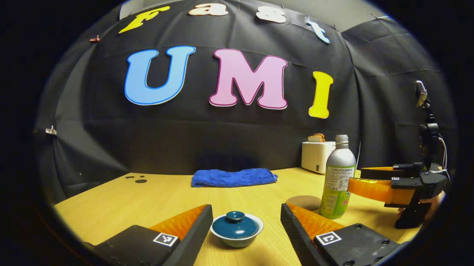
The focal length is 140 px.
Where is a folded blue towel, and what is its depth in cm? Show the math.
Pixel: (233, 177)
Opposite edges: (191, 179), (277, 177)
Apparent size = √((277 − 191)² + (179 − 177)²) = 86 px
Actual size ≈ 32.4 cm
Distance = focal length × actual size ÷ apparent size = 140 × 32.4 ÷ 86 = 52.7 cm
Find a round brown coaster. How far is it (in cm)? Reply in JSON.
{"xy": [303, 202], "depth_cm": 31.0}
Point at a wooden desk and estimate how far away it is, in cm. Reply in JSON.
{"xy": [246, 191], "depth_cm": 42.9}
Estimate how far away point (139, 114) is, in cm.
48.0
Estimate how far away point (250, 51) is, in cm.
55.4
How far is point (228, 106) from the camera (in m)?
0.58
